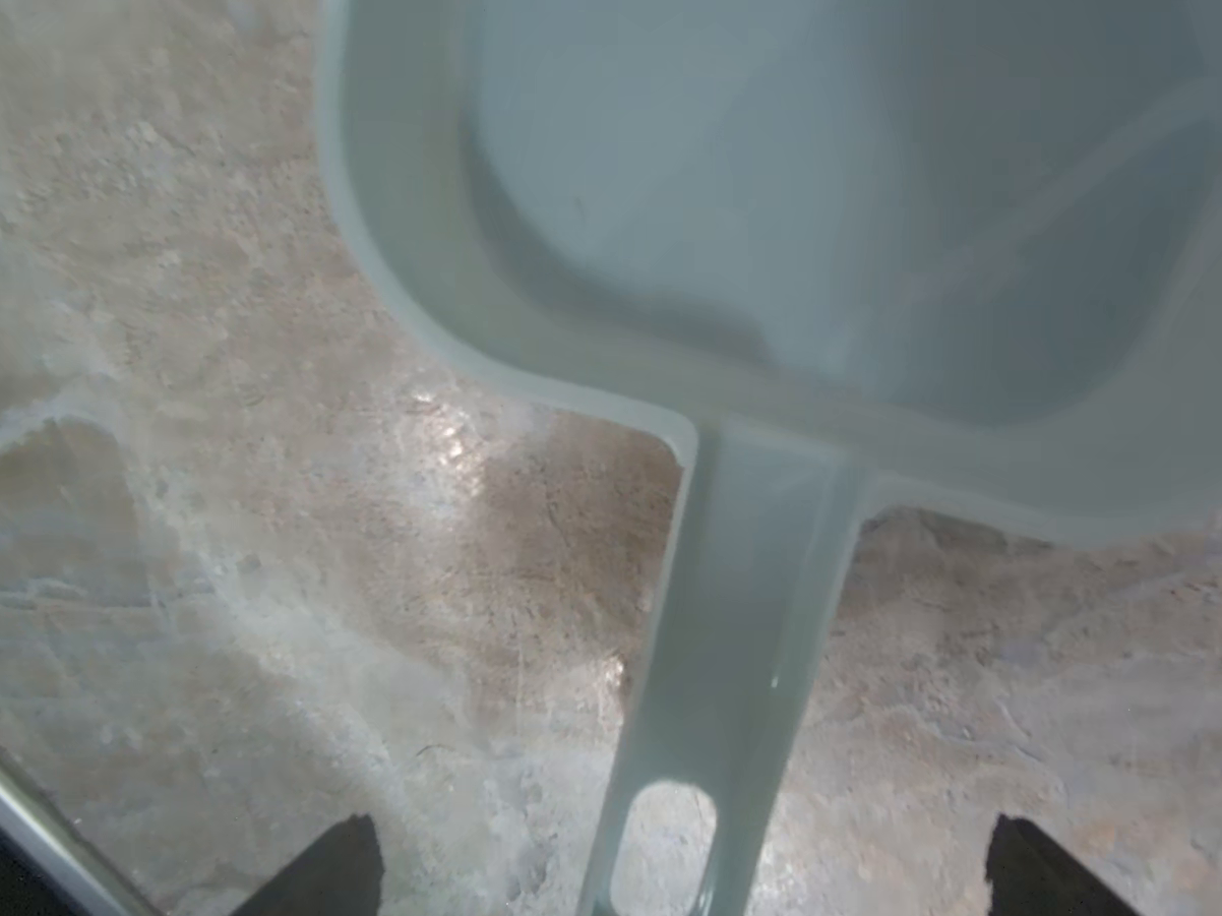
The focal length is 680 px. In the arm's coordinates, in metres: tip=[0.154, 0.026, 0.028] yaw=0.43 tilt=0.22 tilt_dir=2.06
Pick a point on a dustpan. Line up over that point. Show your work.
Dustpan: pixel (902, 133)
Spot straight below the gripper: (679, 735)
Error right in the image ≈ 0.032 m
Error up in the image ≈ 0.091 m
Image right, in the arm's axes = (cos(yaw), sin(yaw)) = (cos(0.43), sin(0.43)) = (0.909, 0.417)
Image up, in the arm's axes = (-sin(yaw), cos(yaw)) = (-0.417, 0.909)
Move = error right · image right + error up · image up = 0.032 · (0.909, 0.417) + 0.091 · (-0.417, 0.909) = (-0.009, 0.096) m
Goal = tip + move = (0.154, 0.026) + (-0.009, 0.096) = (0.145, 0.122) m
Distance to move = √((-0.009)² + 0.096²) = 0.096 m
Lined up before the move (within 0.02 m)? 0.096 ≥ 0.02, so no
